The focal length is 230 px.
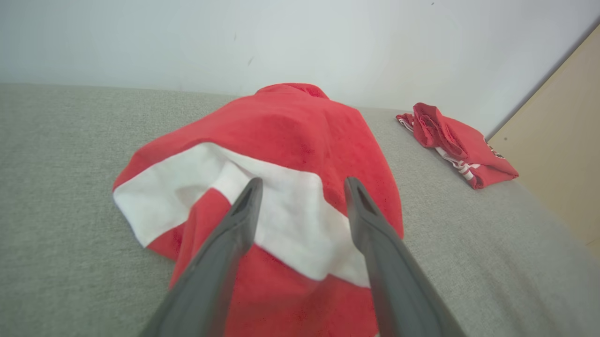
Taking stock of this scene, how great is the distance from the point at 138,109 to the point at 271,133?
0.651 feet

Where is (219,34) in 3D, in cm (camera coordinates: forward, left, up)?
(38.7, 13.6, 25.0)

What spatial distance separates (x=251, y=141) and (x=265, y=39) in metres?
0.40

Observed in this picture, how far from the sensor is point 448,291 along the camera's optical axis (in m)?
0.18

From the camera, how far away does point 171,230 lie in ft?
0.41

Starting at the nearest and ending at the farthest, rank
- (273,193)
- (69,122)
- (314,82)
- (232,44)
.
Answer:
(273,193) → (69,122) → (232,44) → (314,82)

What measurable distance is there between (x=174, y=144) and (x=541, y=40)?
1.26 m

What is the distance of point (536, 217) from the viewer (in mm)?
345

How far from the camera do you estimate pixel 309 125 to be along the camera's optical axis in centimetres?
11.9

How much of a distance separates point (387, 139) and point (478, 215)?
6.27 inches

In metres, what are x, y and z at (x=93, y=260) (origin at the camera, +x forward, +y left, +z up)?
(0.121, 0.113, -0.045)

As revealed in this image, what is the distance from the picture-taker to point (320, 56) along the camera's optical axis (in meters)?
0.49

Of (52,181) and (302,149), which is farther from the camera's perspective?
(52,181)

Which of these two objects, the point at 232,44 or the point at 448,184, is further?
the point at 232,44

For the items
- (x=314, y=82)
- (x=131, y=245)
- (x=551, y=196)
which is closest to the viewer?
(x=131, y=245)

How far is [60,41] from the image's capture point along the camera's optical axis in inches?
11.99

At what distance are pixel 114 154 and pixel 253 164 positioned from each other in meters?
0.14

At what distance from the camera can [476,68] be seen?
0.74 m

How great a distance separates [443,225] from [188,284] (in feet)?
0.85

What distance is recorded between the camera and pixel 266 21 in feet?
1.32

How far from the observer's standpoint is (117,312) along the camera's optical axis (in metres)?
0.11

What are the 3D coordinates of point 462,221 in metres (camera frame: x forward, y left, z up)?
(0.261, -0.192, -0.050)

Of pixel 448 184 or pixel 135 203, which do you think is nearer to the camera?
pixel 135 203
